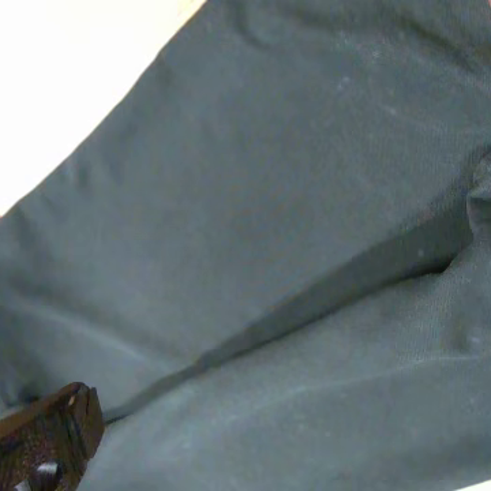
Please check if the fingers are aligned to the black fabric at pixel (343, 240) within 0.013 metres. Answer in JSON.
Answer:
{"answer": false}
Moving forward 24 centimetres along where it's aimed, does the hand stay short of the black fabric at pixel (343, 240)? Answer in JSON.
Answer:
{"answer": false}
